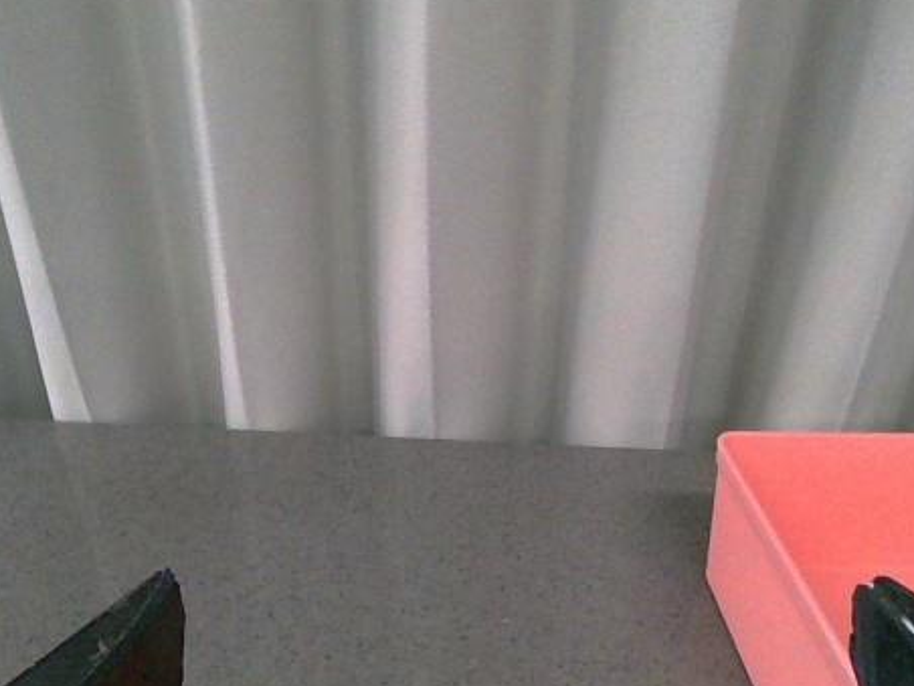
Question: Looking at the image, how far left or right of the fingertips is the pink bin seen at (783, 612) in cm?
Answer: right 16.5

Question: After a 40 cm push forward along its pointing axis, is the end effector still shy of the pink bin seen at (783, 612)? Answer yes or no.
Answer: no

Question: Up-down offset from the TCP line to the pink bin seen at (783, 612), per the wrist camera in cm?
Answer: down 21.7

